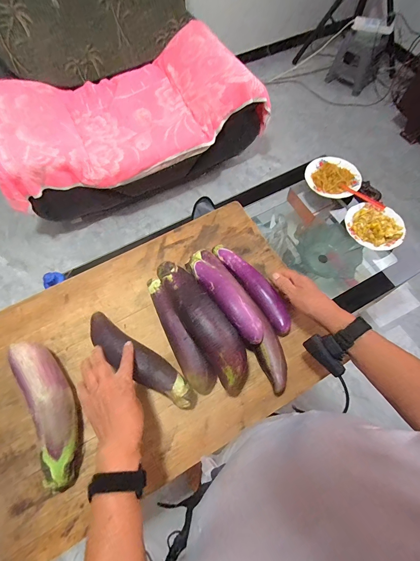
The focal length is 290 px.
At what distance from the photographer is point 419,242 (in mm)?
1509

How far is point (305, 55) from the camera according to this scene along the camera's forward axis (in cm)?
213.5

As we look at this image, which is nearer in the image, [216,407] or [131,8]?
[216,407]

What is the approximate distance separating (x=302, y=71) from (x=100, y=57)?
1.36 m

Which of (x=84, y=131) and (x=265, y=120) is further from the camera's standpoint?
(x=265, y=120)

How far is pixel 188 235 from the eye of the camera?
645mm

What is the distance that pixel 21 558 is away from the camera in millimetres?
433

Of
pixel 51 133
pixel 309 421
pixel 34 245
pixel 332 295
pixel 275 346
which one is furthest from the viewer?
pixel 34 245

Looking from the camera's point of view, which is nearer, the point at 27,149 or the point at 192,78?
the point at 27,149

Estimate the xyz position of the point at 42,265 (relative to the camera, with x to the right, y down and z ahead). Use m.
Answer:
(-0.882, -0.079, 1.520)

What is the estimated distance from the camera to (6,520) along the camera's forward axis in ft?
1.49

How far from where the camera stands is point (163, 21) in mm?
1429

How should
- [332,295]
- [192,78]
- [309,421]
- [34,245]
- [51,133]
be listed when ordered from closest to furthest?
[309,421], [332,295], [51,133], [192,78], [34,245]

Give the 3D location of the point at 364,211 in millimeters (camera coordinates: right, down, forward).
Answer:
(542, -241, 1011)

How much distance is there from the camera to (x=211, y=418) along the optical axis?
1.665ft

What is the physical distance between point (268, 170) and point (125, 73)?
0.93 metres

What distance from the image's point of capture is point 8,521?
0.45 meters

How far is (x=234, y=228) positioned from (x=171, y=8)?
1.47m

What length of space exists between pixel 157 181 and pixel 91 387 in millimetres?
1329

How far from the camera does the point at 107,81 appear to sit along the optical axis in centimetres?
143.2

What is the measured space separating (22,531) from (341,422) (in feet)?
1.68

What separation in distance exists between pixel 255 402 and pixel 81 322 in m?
0.37

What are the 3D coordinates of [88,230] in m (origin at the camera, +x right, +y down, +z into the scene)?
(-0.687, -0.283, 1.634)
